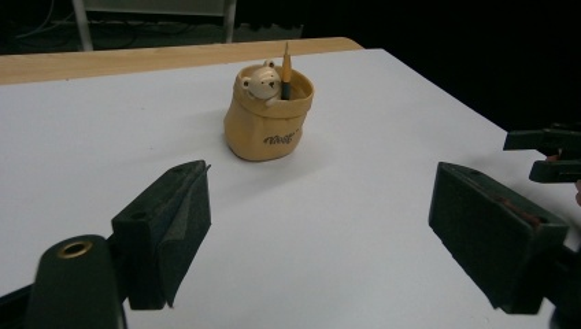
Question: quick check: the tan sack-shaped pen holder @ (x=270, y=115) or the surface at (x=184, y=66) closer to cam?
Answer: the tan sack-shaped pen holder @ (x=270, y=115)

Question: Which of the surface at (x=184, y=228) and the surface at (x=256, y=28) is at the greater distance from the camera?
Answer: the surface at (x=256, y=28)

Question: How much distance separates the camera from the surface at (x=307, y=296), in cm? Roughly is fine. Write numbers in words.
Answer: twenty-three centimetres

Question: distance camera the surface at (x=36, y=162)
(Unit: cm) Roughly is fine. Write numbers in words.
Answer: twenty-five centimetres

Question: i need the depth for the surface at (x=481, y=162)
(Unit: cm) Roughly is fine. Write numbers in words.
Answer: forty-four centimetres

